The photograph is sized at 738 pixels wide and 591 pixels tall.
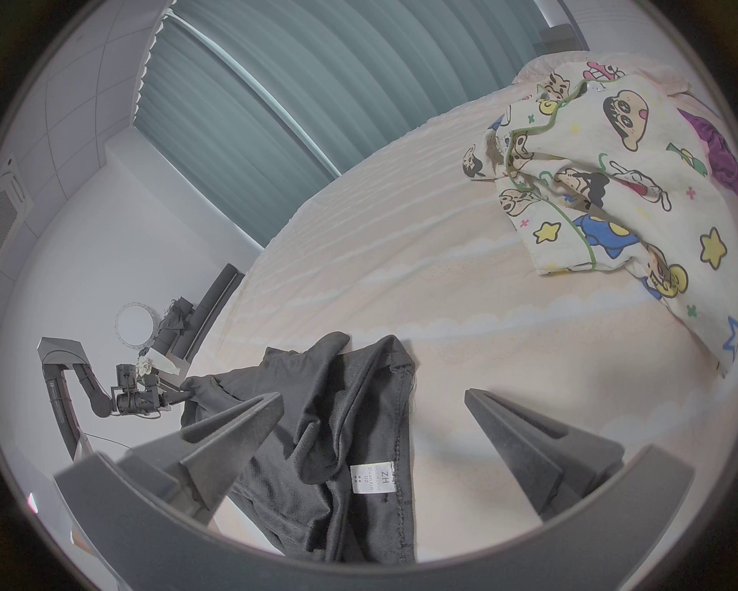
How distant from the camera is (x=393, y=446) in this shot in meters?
0.110

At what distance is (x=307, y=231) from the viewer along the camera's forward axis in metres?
0.645

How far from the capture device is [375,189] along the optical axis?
471 mm

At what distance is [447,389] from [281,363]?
19.6cm

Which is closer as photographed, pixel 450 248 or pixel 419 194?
pixel 450 248

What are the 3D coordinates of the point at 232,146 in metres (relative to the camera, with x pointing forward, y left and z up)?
(1.320, 1.214, 1.348)

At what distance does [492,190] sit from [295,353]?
315 mm

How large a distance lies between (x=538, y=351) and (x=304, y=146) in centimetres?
182.3

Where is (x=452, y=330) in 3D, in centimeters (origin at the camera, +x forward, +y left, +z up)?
(13.9, -6.3, -2.5)

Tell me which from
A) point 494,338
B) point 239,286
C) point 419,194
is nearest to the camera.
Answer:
point 494,338

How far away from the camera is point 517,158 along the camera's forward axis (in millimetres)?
142

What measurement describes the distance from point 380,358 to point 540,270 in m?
0.135

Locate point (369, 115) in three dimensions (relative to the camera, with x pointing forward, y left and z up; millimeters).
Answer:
(1051, -14, 1204)

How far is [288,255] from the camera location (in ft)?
1.982

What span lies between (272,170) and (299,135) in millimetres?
449

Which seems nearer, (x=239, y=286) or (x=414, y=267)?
(x=414, y=267)

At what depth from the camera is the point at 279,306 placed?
0.387 m

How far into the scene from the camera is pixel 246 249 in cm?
223.1

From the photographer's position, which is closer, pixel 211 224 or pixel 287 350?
pixel 287 350

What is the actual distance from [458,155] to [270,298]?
0.512 m

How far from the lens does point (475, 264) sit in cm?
15.9

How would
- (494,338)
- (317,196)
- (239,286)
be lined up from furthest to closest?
(317,196) → (239,286) → (494,338)

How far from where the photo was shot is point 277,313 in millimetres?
377
